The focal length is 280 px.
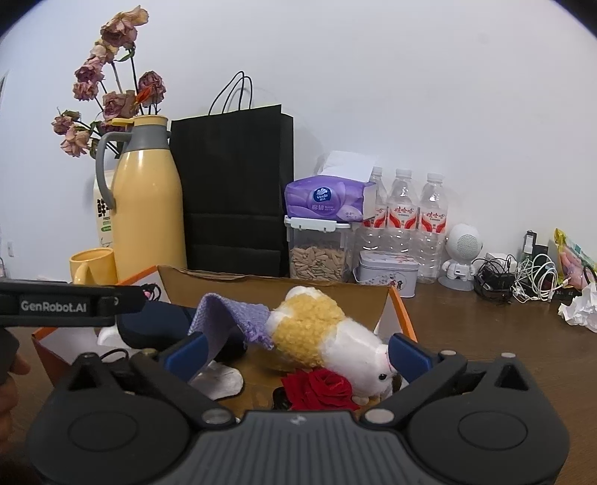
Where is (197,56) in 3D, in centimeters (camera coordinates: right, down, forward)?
(-25.7, -53.5, 50.8)

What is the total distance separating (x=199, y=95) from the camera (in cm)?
54.2

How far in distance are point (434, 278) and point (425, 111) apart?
0.356m

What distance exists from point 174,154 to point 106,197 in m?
0.198

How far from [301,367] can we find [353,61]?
592mm

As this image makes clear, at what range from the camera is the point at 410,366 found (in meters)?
0.107

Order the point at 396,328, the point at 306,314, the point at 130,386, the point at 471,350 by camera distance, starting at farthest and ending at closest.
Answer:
the point at 471,350
the point at 396,328
the point at 306,314
the point at 130,386

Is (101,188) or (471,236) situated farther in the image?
(471,236)

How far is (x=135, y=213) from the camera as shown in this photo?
380 millimetres

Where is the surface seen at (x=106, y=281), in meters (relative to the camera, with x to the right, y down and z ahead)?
(-0.346, 0.021, 0.408)

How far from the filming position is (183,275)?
14.29 inches

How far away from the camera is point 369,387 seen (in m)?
0.202

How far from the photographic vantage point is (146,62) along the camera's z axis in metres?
0.526

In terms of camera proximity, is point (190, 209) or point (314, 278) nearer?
point (314, 278)

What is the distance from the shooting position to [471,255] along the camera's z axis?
486 millimetres

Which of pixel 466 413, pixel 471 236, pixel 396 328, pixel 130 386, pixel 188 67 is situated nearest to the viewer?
pixel 466 413

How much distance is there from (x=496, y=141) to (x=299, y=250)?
50.6 centimetres

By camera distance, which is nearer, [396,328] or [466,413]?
[466,413]

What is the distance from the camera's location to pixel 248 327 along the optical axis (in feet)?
0.644

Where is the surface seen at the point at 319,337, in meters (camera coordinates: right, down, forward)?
(0.014, 0.049, 0.195)

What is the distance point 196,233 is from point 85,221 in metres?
0.542

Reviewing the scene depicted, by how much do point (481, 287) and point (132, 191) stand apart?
0.681 m

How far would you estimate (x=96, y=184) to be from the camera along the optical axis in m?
0.454
